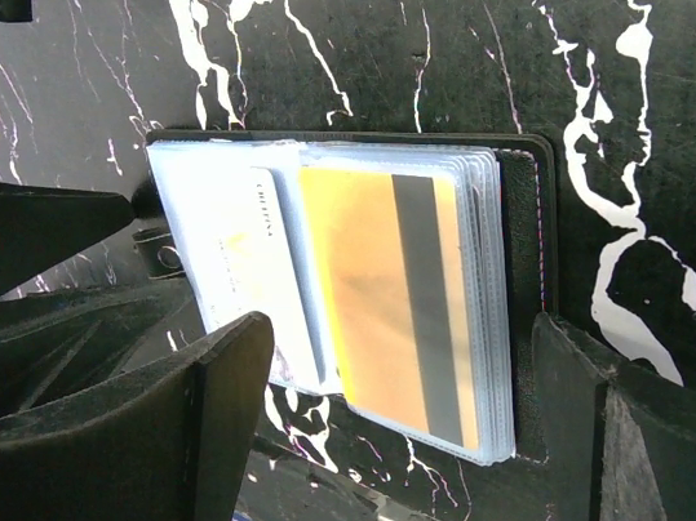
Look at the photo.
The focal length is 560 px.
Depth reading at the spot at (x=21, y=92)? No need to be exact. roughly 28 centimeters
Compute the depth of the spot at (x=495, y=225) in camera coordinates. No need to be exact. roughly 14 centimeters
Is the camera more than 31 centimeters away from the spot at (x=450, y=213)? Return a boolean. false
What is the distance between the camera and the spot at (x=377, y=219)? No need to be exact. roughly 15 centimeters
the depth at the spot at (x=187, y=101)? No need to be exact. roughly 21 centimeters
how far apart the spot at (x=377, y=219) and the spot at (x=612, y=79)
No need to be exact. roughly 7 centimeters
